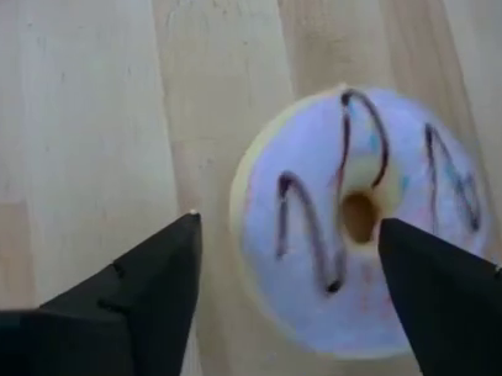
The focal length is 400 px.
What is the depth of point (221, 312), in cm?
12.6
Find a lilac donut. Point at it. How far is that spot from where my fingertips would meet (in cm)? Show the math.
Where the fingertips would meet: at (297, 233), depth: about 11.0 cm
Lilac donut: at (362, 221), depth: about 11.8 cm
Forward = object depth - fingertip depth = 11.8 - 11.0 = 0.8 cm
Right of the fingertips: about 2.0 cm
Down from the fingertips: about -0.2 cm
Straight-line distance = sqrt(forward^2 + right^2 + down^2) = sqrt(0.8^2 + 2.0^2 + (-0.2)^2) = 2.2 cm
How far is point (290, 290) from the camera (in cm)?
10.3
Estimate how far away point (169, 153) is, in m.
0.130
